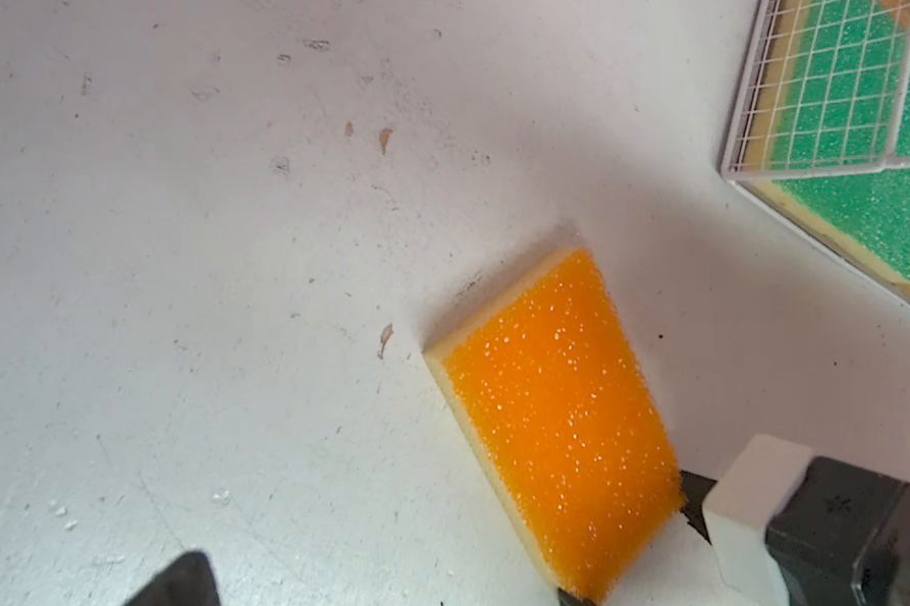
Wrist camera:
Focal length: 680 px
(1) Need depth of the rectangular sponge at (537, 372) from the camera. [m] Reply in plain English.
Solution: I'd say 0.248 meters.
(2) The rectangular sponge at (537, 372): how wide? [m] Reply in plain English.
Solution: I'd say 0.072 meters.
